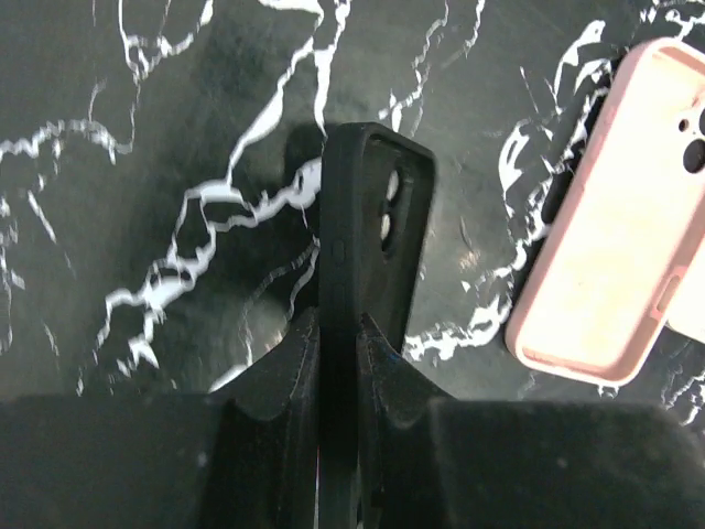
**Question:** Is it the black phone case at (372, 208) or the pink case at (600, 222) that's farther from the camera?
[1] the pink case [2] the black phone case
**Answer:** 1

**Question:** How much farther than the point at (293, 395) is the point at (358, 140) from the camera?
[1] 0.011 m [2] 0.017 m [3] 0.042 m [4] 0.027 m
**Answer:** 3

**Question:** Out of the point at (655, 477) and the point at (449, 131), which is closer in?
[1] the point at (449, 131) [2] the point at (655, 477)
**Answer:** 2

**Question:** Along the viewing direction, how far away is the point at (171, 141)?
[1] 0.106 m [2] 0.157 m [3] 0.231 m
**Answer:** 2

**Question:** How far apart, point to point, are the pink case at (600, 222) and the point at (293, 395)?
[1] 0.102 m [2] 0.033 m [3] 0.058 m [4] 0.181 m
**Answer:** 4

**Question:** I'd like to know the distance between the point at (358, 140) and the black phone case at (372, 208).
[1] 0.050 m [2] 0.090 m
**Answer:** 1

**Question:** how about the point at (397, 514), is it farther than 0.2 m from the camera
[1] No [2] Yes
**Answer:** 1

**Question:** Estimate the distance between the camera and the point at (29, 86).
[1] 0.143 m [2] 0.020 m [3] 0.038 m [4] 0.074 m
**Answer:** 1

